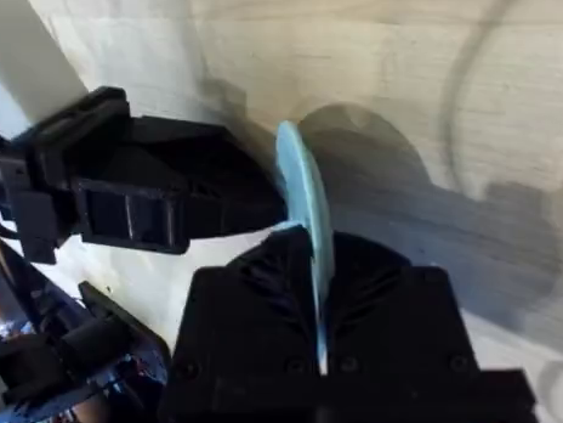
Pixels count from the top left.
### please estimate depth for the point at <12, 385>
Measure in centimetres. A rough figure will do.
It's about 46 cm away.

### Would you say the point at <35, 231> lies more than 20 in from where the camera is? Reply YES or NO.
NO

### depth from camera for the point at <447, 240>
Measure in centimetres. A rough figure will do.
About 20 cm from the camera.

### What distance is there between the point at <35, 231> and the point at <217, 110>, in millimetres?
Just about 120 mm.

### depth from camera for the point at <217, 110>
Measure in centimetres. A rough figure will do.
Looks like 28 cm.

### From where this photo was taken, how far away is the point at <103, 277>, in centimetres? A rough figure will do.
Close to 56 cm.

